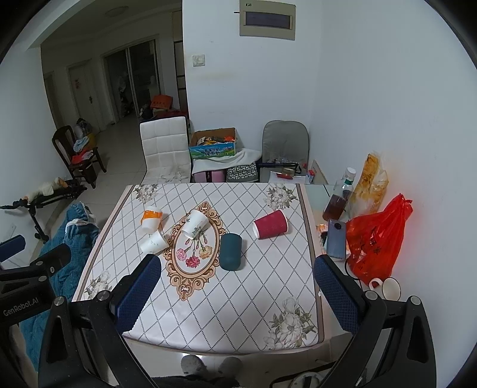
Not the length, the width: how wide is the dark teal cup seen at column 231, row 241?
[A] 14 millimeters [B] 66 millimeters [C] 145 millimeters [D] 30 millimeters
B
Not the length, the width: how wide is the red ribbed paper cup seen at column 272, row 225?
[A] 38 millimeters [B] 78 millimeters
B
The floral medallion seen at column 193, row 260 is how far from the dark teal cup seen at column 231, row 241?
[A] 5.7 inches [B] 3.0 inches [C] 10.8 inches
A
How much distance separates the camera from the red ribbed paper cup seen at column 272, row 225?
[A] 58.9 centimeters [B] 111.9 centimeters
A
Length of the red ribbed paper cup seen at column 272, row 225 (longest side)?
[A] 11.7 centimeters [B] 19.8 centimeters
A
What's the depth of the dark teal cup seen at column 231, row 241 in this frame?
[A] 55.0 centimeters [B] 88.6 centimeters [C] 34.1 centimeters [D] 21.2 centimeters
A
